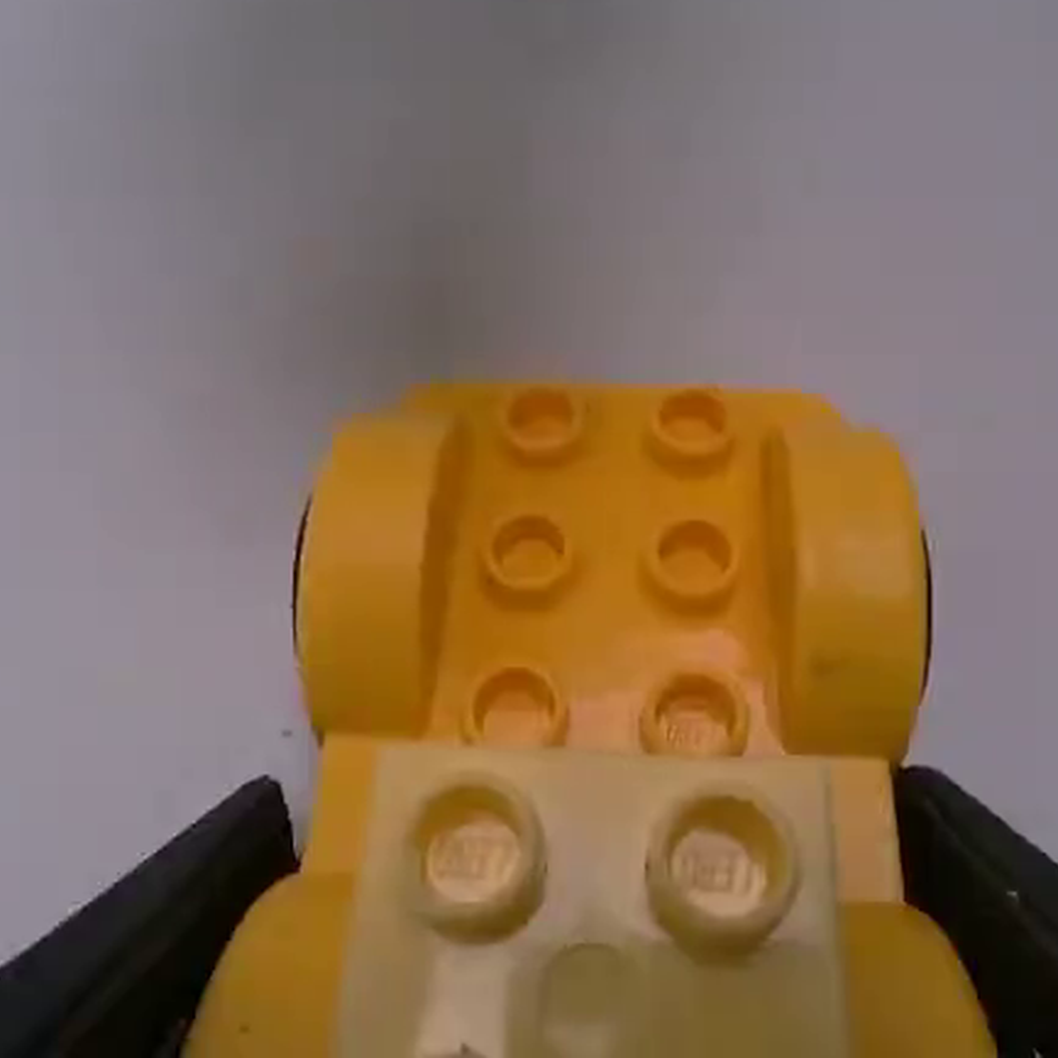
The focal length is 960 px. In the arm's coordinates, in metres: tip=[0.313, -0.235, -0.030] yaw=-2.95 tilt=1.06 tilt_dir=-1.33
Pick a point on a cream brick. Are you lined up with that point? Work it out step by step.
Cream brick: pixel (580, 993)
Spot straight below the gripper: (592, 827)
Offset right in the image: about 0.001 m
Offset up in the image: about -0.017 m
Image right, in the arm's axes = (cos(yaw), sin(yaw)) = (cos(-2.95), sin(-2.95)) = (-0.982, -0.190)
Image up, in the arm's axes = (-sin(yaw), cos(yaw)) = (0.190, -0.982)
Move = offset right * image right + offset up * image up = 0.001 * (-0.982, -0.190) + (-0.017) * (0.190, -0.982) = (-0.004, 0.017) m
Goal = tip + move = (0.313, -0.235) + (-0.004, 0.017) = (0.309, -0.218) m
Length of the move = sqrt((-0.004)^2 + 0.017^2) = 0.017 m
Lined up (within 0.02 m)? 0.017 < 0.02, so yes
